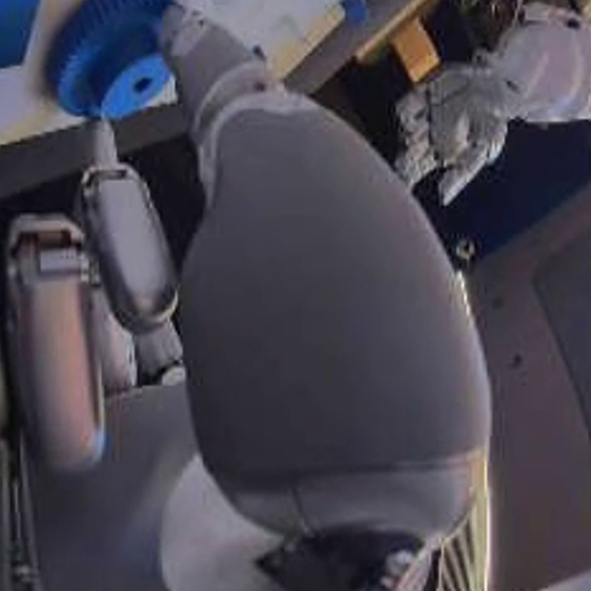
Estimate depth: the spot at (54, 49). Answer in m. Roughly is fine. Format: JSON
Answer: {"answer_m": 0.08}
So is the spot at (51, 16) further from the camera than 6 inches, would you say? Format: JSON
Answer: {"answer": false}
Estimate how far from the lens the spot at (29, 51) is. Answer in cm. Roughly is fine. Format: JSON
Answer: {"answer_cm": 7}
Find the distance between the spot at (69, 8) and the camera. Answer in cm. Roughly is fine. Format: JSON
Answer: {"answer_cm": 7}
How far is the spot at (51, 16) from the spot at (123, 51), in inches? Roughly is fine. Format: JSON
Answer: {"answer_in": 1}
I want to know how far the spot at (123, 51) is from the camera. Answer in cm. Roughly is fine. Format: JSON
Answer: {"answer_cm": 9}
